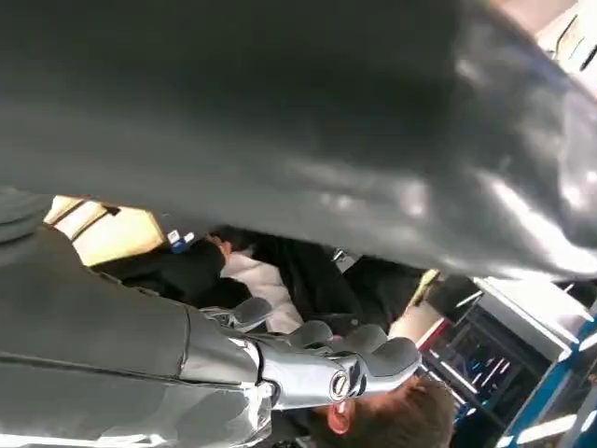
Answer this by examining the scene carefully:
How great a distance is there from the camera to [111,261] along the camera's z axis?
2.053ft

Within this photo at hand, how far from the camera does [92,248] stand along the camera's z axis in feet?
1.938

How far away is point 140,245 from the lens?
651 millimetres

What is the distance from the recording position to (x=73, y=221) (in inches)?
21.44

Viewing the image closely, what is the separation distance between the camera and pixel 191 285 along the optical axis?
66.2 centimetres
